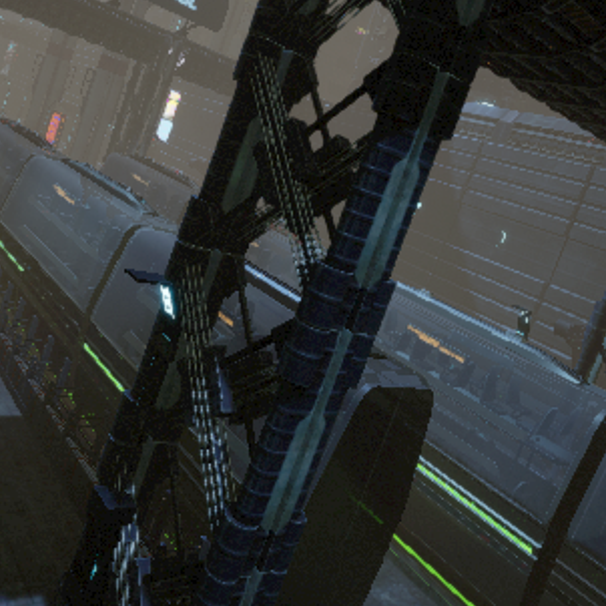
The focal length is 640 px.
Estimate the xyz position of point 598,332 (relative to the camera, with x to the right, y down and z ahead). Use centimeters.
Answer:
(756, 51, 1859)

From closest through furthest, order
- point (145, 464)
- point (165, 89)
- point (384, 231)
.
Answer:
point (384, 231) < point (145, 464) < point (165, 89)

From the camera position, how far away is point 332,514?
1131 cm

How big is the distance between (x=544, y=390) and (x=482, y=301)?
5.03 meters

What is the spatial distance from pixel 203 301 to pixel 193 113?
1999 inches

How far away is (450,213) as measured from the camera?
123ft

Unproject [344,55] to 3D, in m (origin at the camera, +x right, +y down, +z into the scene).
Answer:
(4.51, -28.16, 70.05)

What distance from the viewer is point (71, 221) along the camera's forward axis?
18800mm

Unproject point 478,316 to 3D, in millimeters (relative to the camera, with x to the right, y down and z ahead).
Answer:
(8837, 279, 35923)

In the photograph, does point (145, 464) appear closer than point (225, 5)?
Yes

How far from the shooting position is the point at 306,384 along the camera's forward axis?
7199mm

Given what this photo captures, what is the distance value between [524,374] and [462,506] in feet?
63.3

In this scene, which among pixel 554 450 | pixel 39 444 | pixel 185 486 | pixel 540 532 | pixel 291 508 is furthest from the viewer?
pixel 554 450

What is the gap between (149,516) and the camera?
40.9 feet

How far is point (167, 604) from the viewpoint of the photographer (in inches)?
378

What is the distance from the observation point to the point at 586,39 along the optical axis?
8.39m

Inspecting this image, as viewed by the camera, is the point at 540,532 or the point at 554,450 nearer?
the point at 540,532

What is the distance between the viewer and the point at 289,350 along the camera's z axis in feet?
23.4

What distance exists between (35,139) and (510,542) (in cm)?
1977

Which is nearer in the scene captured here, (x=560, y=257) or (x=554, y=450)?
(x=554, y=450)

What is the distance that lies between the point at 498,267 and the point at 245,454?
26171 millimetres

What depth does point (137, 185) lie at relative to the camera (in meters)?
29.0

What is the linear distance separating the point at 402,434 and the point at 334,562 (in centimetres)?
242
